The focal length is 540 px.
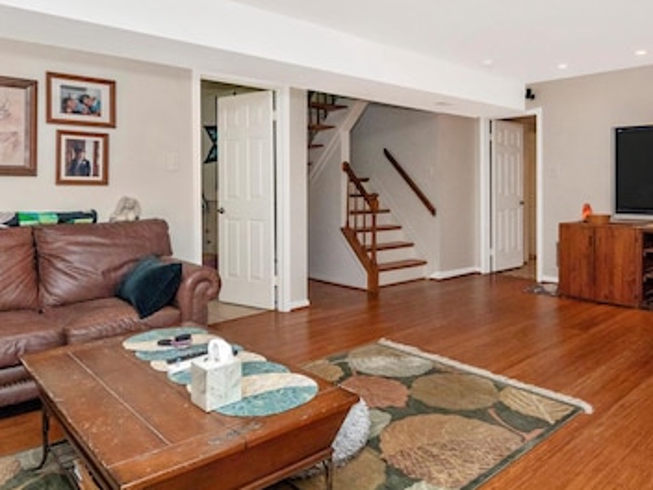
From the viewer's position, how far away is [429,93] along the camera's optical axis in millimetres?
4582

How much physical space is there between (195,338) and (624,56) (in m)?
4.20

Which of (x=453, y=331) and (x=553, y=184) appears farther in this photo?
(x=553, y=184)

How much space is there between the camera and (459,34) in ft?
12.5

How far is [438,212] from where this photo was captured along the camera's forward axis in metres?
6.22

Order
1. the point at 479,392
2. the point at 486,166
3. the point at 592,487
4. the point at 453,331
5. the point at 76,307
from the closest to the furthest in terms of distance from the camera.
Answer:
the point at 592,487 → the point at 479,392 → the point at 76,307 → the point at 453,331 → the point at 486,166

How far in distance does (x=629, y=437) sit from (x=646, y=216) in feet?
9.98

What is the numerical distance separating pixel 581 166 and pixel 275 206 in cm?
317

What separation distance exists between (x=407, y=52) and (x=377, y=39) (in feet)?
1.34

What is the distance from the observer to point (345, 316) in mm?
4779

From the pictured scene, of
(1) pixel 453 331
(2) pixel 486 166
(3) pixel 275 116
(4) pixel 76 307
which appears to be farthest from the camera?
(2) pixel 486 166

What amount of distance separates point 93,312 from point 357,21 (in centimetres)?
243

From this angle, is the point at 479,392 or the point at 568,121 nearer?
the point at 479,392

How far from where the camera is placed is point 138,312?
335cm

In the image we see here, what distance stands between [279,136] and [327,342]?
1959mm

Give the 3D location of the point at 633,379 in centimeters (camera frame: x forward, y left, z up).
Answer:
(299, -179, -78)

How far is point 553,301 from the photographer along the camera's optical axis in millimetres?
4953

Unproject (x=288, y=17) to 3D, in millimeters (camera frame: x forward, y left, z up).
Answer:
(3521, 239, 1523)

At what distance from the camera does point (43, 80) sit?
148 inches

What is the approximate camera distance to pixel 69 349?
2.48 meters

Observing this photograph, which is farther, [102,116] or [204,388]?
[102,116]

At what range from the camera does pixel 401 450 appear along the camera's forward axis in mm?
2398

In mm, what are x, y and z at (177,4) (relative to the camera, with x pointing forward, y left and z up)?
(3084, 831, 1376)
